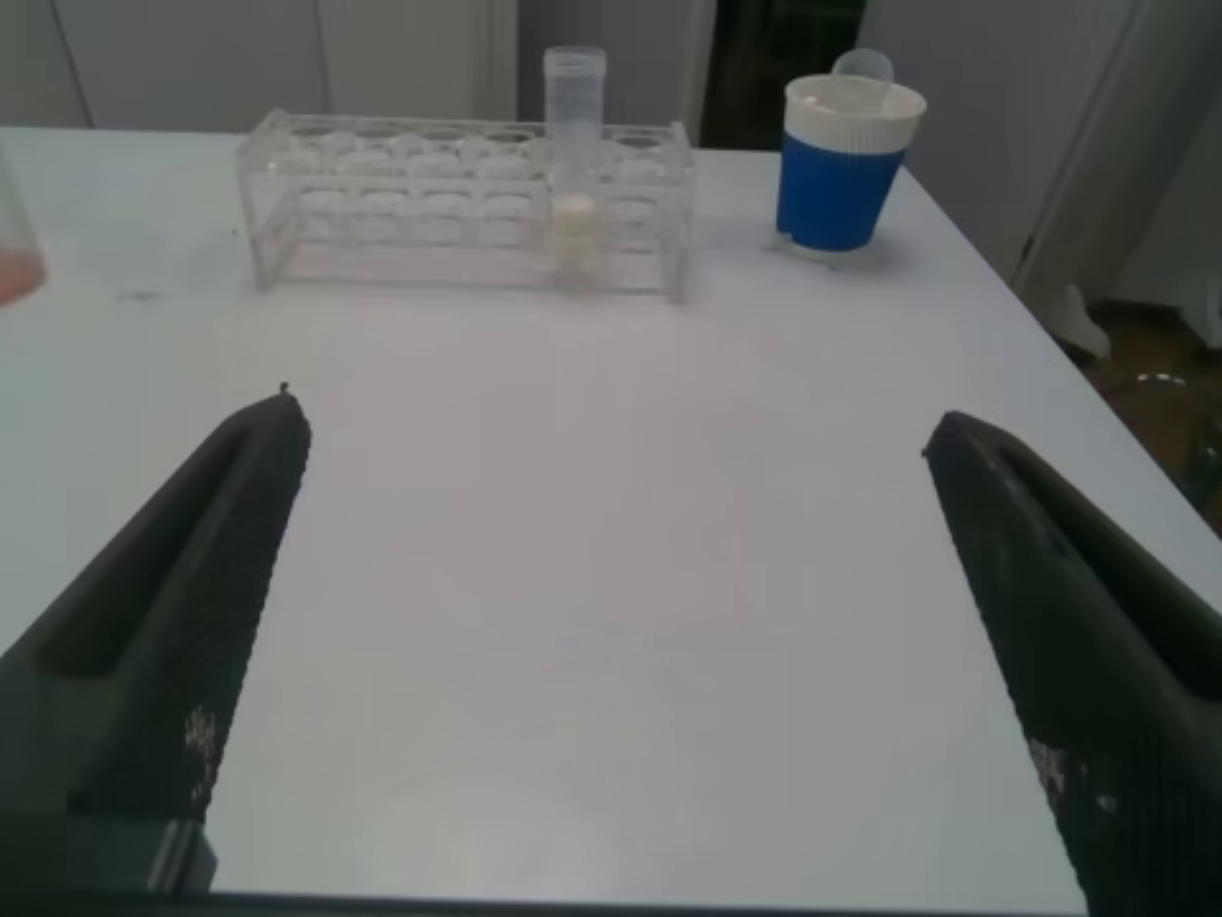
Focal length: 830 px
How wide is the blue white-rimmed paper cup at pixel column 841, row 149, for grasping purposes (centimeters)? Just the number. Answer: 6.4
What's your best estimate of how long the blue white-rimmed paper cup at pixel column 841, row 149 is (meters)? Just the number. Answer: 0.095
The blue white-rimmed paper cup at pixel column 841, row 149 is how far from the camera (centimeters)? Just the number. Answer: 45.6
